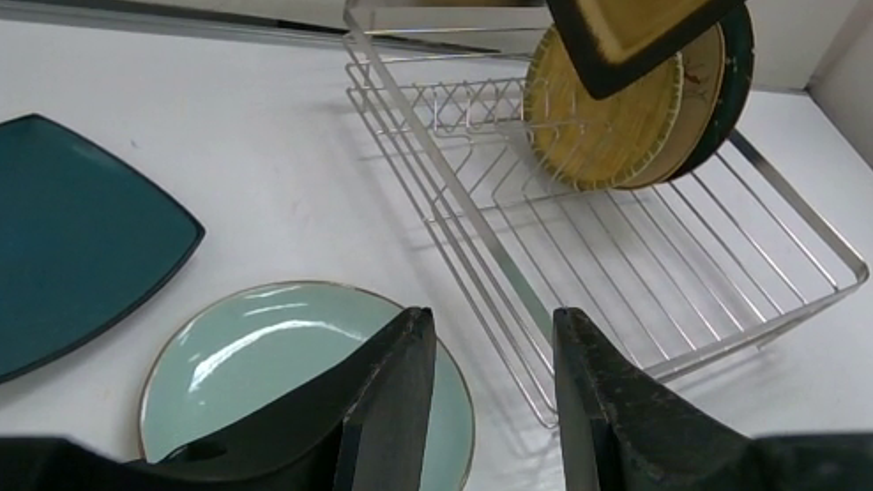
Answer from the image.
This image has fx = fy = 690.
> I need to center on the teal round plate at 258,343. Shift left or right?
left
> What depth does the camera see the teal round plate at 258,343 at? Report lengths in m.
0.455
